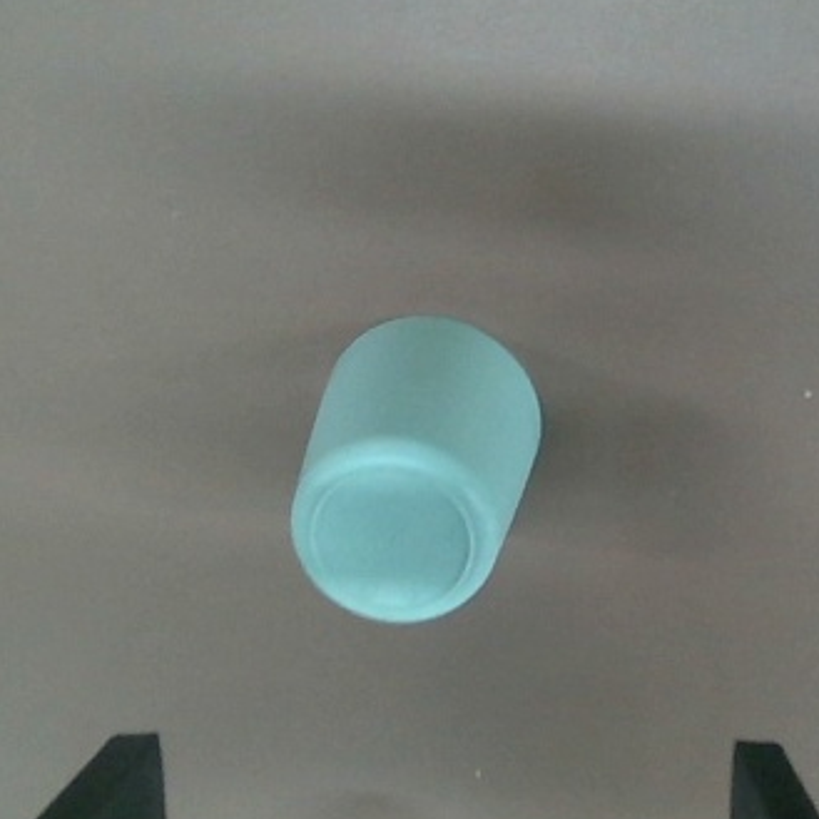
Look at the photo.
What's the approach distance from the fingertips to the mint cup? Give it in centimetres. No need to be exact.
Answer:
9
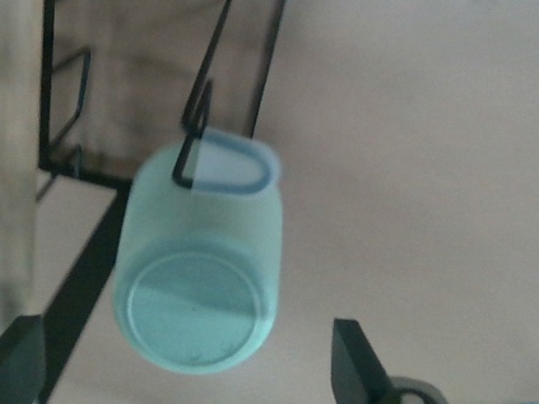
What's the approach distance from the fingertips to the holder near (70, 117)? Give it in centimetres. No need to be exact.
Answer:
16
